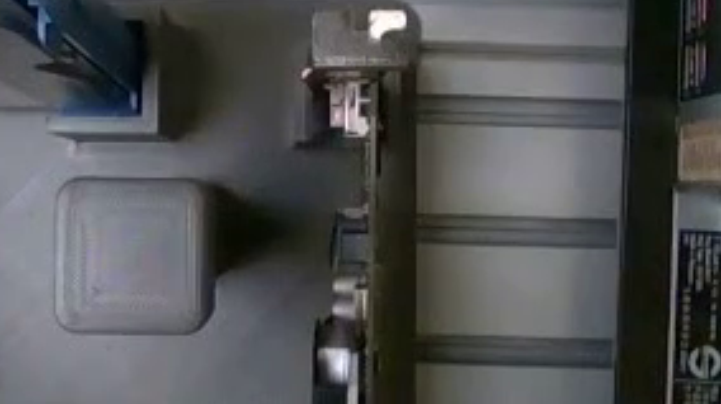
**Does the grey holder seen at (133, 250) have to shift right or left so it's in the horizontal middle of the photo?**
Right

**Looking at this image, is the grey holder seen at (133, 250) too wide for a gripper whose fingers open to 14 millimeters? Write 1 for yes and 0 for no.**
1

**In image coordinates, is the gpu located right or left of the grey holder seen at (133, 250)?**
Right

